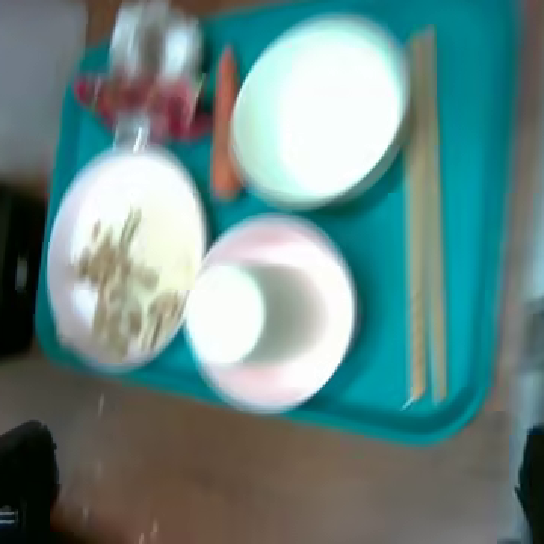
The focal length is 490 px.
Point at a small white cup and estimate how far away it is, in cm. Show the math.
Location: (250, 315)
Endpoints: (186, 315), (313, 315)
Size in pixels = 313 − 186 = 127 px
Physical size ≈ 7.5 cm
Distance from the camera = focal length × physical size ÷ size in pixels = 490 × 7.5 ÷ 127 = 28.9 cm
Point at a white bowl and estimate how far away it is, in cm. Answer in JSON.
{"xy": [324, 95], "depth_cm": 32.0}
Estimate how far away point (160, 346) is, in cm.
39.6
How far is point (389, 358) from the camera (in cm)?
32.3
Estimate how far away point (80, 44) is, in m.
0.503
